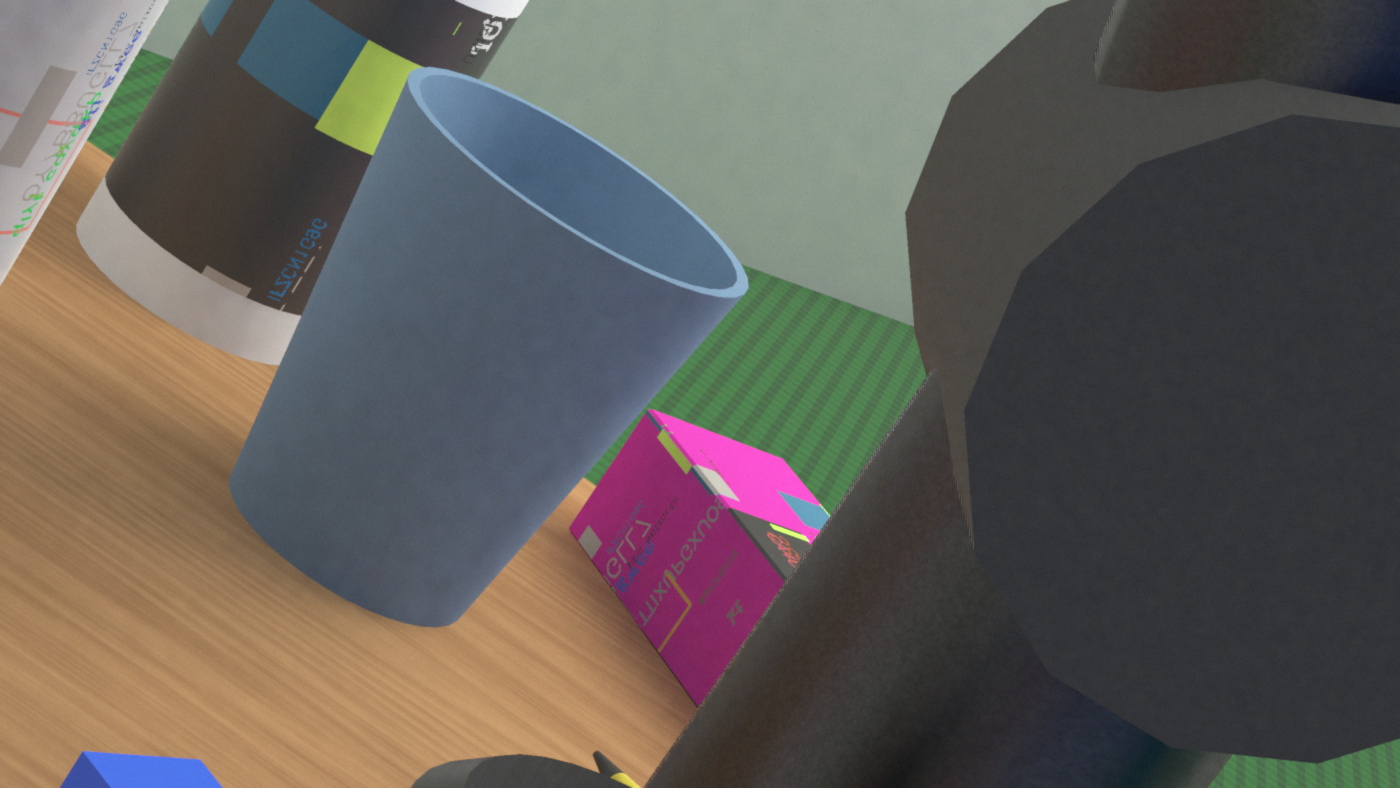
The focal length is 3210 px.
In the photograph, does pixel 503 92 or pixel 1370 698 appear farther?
pixel 503 92

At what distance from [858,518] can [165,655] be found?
26.2cm

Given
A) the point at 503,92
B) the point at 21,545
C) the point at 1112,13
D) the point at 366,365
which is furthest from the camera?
the point at 503,92

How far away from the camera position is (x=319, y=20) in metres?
0.761

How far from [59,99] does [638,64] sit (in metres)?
3.379

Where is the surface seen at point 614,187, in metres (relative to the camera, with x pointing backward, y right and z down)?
(-0.741, -0.020, -0.048)

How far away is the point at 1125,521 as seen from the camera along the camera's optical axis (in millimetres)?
359

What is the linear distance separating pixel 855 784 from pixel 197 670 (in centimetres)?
26.7

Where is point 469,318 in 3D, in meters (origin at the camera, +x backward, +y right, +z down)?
(-0.670, -0.048, -0.016)

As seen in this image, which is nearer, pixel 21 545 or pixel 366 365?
pixel 21 545

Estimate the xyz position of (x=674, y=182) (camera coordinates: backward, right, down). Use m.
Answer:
(-4.079, -0.032, -0.268)

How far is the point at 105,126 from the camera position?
3.193 meters

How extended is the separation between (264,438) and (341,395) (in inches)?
1.09

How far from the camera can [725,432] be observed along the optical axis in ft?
11.548

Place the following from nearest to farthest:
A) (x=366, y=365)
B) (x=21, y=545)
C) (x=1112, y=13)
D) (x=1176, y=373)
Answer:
(x=1176, y=373)
(x=1112, y=13)
(x=21, y=545)
(x=366, y=365)

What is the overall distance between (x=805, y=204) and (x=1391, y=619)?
12.748ft

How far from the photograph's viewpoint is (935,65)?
13.850 feet

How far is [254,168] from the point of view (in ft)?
2.530

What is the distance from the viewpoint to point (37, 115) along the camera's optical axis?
1.848 feet

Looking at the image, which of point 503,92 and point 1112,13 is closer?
point 1112,13

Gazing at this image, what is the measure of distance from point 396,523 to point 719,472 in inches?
4.99

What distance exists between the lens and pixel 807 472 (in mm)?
3570

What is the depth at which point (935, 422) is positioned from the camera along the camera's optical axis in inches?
15.37
